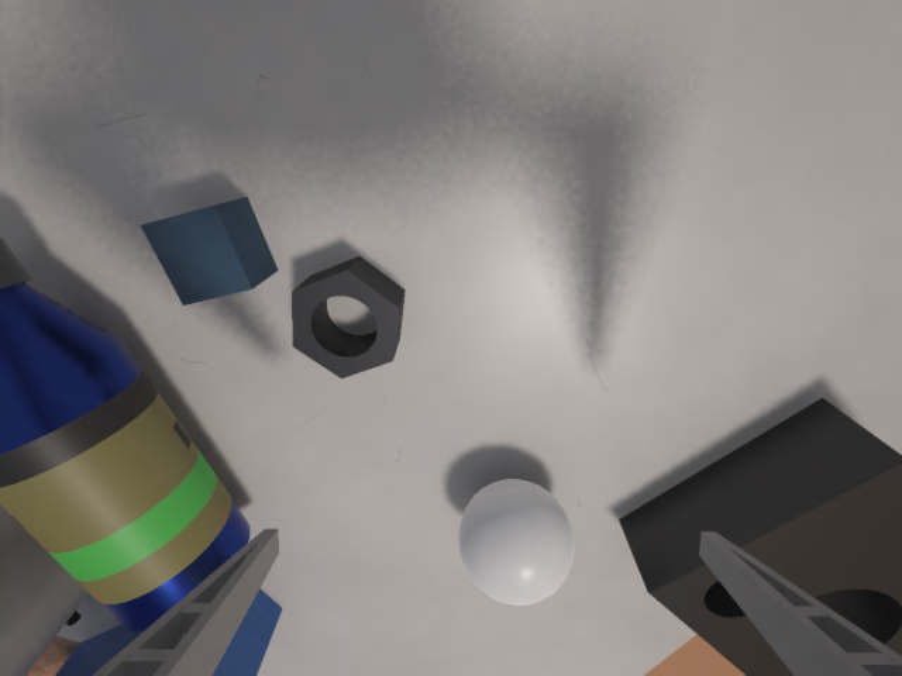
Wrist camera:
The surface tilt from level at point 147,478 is 67°.
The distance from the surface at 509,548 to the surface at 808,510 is 96 mm.
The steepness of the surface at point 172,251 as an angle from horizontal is 0°.
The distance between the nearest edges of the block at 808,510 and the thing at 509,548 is 28 mm.
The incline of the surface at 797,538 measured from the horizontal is 0°.
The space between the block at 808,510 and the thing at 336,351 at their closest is 124 mm.
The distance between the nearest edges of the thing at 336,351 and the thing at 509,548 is 63 mm.
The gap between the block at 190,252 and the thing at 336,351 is 11 mm.
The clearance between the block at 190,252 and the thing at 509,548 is 106 mm.
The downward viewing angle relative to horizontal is 65°.
